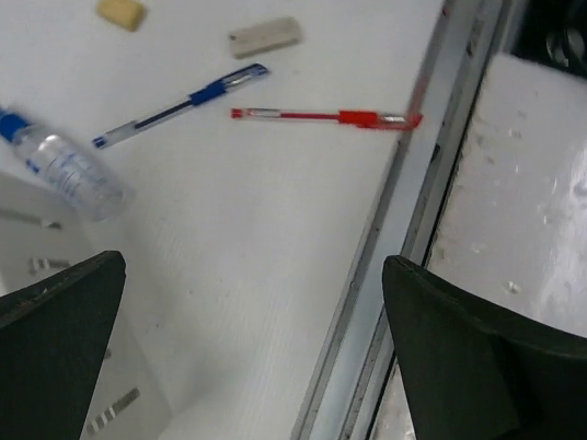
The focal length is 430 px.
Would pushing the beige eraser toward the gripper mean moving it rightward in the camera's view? Yes.
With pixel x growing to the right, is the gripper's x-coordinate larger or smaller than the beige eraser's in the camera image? Larger.
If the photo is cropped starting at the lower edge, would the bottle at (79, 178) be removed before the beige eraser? Yes.
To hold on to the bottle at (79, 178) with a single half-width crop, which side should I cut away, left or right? Right.
